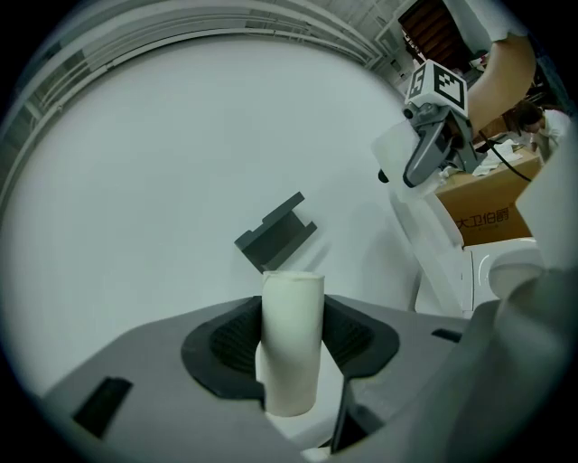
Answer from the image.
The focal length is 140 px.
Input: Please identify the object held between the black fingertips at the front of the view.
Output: A white cylinder
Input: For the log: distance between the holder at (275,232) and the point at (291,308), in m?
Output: 0.263 m.
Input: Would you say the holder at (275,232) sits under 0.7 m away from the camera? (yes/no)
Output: Yes.
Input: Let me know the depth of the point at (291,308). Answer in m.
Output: 0.093 m.
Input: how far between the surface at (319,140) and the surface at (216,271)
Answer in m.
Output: 0.551 m.
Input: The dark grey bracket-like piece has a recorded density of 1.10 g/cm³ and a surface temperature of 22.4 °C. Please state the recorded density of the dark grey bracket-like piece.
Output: 1.10 g/cm³
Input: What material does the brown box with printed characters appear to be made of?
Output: It appears to be made of cardboard.
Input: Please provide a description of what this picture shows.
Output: A wide-angle view shows a gripper with dark fingertips grasping an object above a broad white surface, with a dark grey bracket-like piece beyond it and a second gripper, a printed box and a person toward the right.
